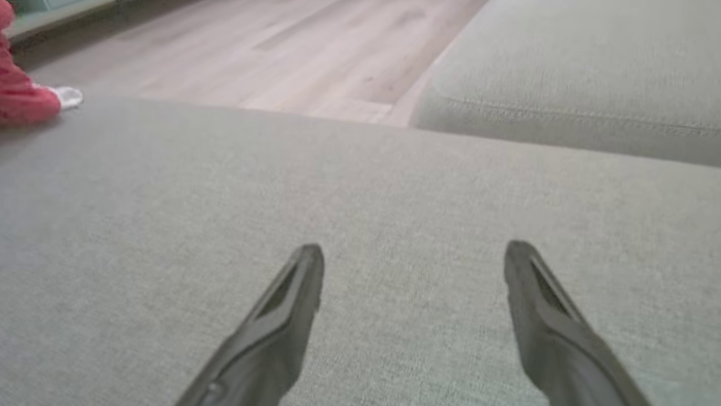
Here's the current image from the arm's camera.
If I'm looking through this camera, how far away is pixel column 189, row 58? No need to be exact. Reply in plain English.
About 6 feet.
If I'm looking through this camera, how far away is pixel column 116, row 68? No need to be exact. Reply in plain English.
About 6 feet.
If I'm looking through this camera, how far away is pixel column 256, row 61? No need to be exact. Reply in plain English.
About 5 feet.
